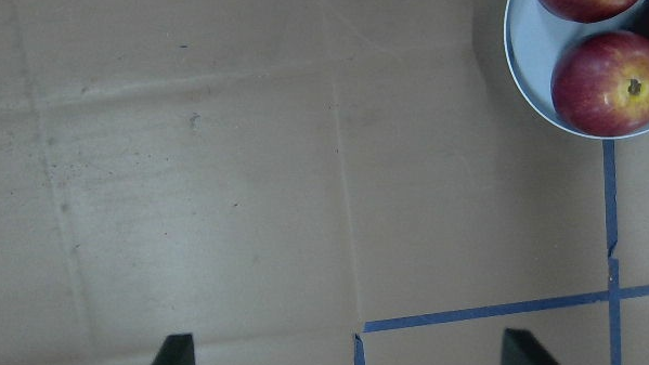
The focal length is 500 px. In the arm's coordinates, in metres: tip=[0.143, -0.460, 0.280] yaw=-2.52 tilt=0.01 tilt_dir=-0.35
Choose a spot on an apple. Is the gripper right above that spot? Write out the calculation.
Apple: pixel (602, 75)
Spot straight below the gripper: (324, 201)
Offset right in the picture ≈ 0.202 m
Offset up in the picture ≈ 0.101 m
Picture right, in the arm's axes = (cos(yaw), sin(yaw)) = (cos(-2.52), sin(-2.52)) = (-0.813, -0.582)
Picture up, in the arm's axes = (-sin(yaw), cos(yaw)) = (0.582, -0.813)
Move = offset right × picture right + offset up × picture up = 0.202 × (-0.813, -0.582) + 0.101 × (0.582, -0.813) = (-0.105, -0.200) m
Target = tip + move = (0.143, -0.460) + (-0.105, -0.200) = (0.038, -0.660) m
Length of the move = √((-0.105)² + (-0.200)²) = 0.226 m
Lined up (within 0.02 m)? 0.226 ≥ 0.02, so no
